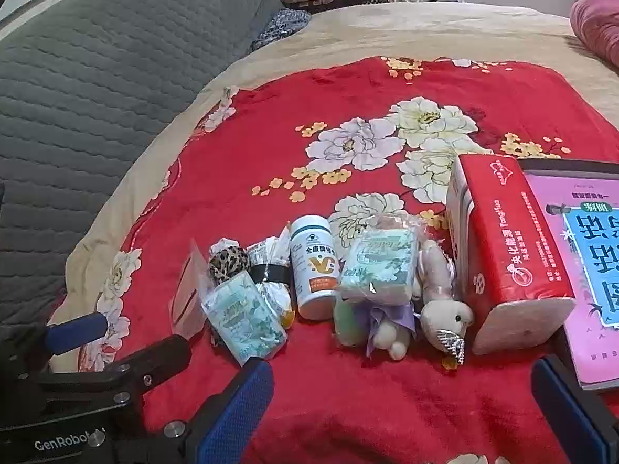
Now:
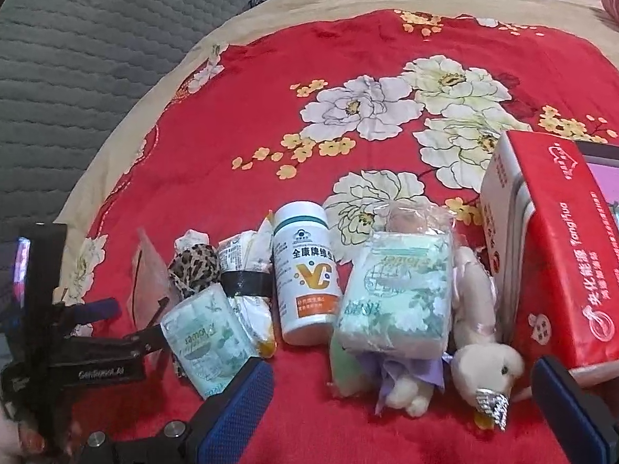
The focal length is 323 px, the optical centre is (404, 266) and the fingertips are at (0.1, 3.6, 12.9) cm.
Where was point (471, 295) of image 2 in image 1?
[432, 268]
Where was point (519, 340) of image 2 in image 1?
[469, 298]
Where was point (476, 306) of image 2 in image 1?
[436, 274]
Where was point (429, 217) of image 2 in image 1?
[405, 222]
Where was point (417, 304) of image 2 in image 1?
[390, 266]
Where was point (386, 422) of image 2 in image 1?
[376, 366]
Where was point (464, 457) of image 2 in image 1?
[435, 390]
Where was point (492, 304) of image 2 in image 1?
[450, 276]
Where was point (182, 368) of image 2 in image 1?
[220, 337]
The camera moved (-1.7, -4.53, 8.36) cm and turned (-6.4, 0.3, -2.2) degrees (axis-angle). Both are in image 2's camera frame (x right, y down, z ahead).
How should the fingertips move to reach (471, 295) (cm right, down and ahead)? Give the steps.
Same point in image 1: (432, 268)
Lens distortion: small
Without the rotation = (432, 268) rotated by (6.4, -0.3, 2.2) degrees = (431, 233)
Disparity in y = 233 − 295 = -62 px
Pixels from centre = 233 − 266 = -33 px
Depth = (focal length × move down − pixels from centre × move ahead) ÷ disparity = (323 × (-4.53) − (-33) × 8.36) ÷ (-62) = (-1463.19 − (-275.88)) ÷ (-62) = -1187.31 ÷ (-62) = 19.2 cm
Right of the camera = (x − centre x) × depth ÷ focal length = (471 − 404) × 19.2 ÷ 323 = 4.0 cm
Down from the camera = (y − centre y) × depth ÷ focal length = (295 − 266) × 19.2 ÷ 323 = 1.7 cm
From the fingertips = (right, down, depth) − fingertips = (4.0, 1.7, 19.2) − (0.1, 3.6, 12.9) = (3.9, -1.9, 6.3) cm
Between the fingers? no
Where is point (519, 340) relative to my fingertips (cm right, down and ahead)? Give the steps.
Same point in image 1: (469, 298)
Lens distortion: small
Without the rotation = (469, 298) rotated by (6.4, -0.3, 2.2) degrees = (466, 264)
Disparity in y = 264 − 340 = -76 px
Pixels from centre = 264 − 266 = -2 px
Depth = (focal length × move down − pixels from centre × move ahead) ÷ disparity = (323 × (-4.53) − (-2) × 8.36) ÷ (-76) = (-1463.19 − (-16.72)) ÷ (-76) = -1446.47 ÷ (-76) = 19.0 cm
Right of the camera ≈ 7.2 cm
Down from the camera ≈ 4.6 cm
From the fingertips = (right, down, depth) − fingertips = (7.2, 4.6, 19.0) − (0.1, 3.6, 12.9) = (7.1, 1.0, 6.1) cm
Between the fingers? no
